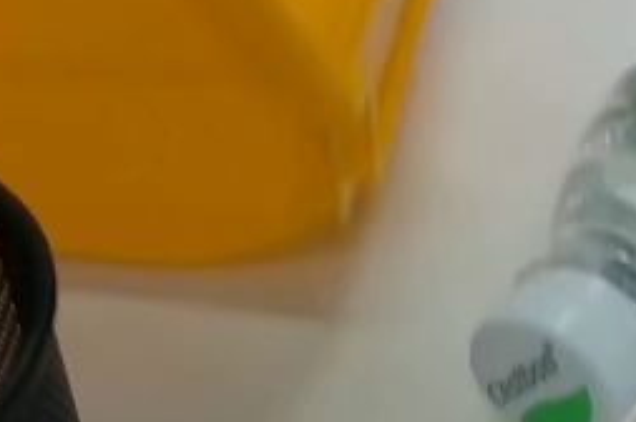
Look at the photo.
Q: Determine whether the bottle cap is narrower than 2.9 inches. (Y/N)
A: Y
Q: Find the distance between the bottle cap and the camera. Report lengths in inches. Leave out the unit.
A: 10.7
